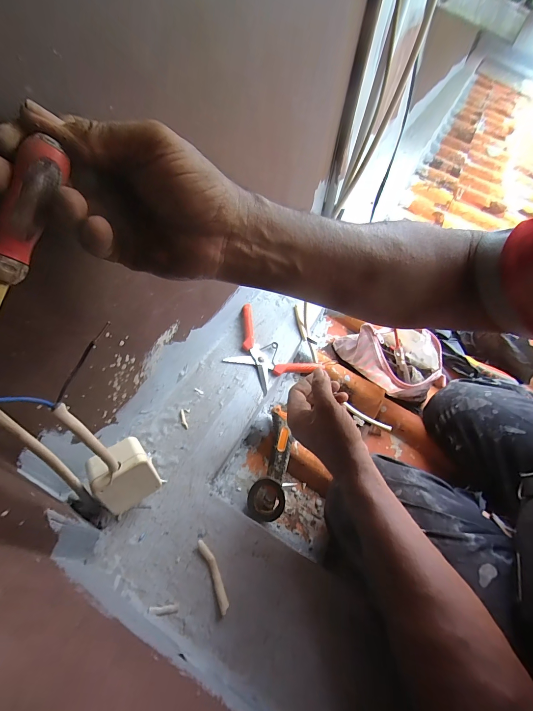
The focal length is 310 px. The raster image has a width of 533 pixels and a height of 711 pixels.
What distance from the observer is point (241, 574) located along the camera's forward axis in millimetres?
357

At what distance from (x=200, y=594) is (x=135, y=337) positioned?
29.1 centimetres

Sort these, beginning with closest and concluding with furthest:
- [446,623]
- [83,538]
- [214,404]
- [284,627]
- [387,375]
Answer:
[446,623], [83,538], [284,627], [214,404], [387,375]

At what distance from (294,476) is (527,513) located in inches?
11.70

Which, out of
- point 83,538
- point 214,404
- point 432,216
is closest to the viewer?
point 83,538

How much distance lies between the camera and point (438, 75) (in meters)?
1.95

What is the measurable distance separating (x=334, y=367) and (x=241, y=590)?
39.4 cm

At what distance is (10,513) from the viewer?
8.15 inches

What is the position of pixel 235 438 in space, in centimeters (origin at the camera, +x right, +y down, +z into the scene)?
(-4.5, 12.3, 45.2)

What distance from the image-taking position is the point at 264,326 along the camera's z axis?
568 mm

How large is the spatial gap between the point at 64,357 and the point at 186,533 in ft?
0.80

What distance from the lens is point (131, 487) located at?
1.058 feet

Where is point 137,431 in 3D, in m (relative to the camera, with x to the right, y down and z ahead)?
(-0.173, 0.102, 0.411)

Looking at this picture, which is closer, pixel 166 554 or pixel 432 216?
pixel 166 554

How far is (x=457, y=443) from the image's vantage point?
526 millimetres

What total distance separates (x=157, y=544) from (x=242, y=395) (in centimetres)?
22.4

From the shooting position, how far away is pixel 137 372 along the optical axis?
372mm

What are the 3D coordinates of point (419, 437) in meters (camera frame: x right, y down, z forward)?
(0.298, 0.160, 0.597)

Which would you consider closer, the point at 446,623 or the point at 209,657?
the point at 446,623

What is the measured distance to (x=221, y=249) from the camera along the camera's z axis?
8.47 inches

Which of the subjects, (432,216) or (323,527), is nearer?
(323,527)

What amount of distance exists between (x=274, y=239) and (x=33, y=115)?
149 mm

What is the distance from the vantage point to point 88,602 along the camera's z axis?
22.6 cm
